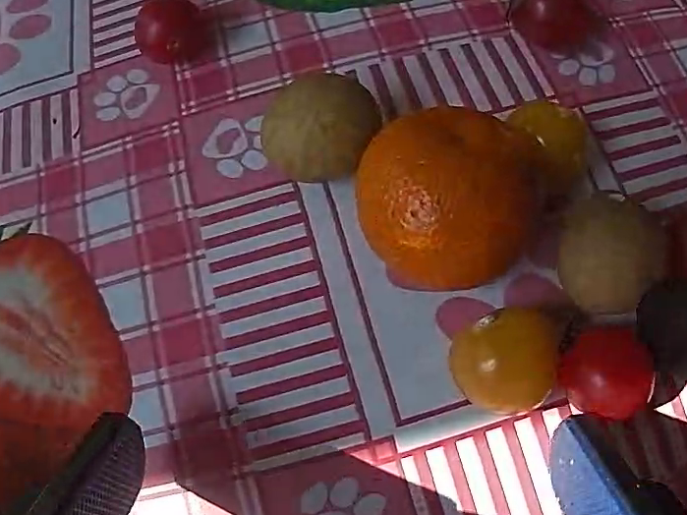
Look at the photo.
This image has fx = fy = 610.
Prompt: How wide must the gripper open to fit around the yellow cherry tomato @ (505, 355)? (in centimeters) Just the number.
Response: 2.2

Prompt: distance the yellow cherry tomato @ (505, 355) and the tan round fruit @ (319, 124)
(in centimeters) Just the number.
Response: 6.2

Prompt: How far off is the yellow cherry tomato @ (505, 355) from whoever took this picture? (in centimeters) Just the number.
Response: 11.1

